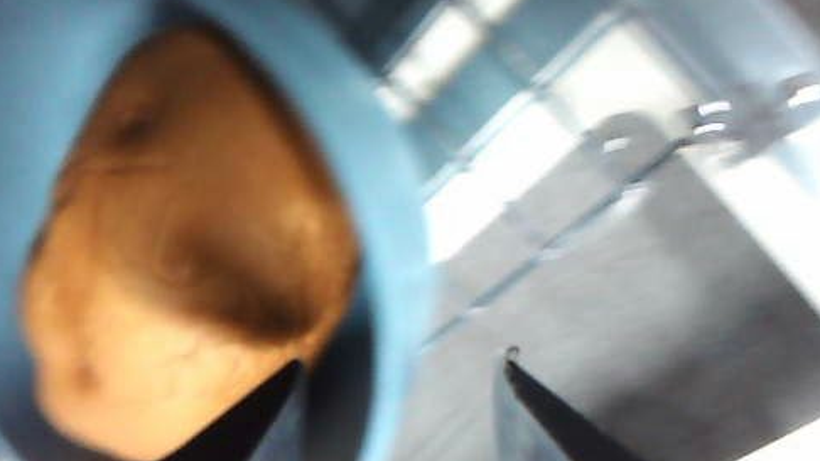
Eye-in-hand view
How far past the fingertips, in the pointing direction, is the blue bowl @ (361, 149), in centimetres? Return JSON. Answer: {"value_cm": 0.5}
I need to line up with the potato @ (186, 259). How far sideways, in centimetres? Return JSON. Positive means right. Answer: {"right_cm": -3.9}
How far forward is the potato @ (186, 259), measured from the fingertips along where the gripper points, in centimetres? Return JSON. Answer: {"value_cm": 0.9}
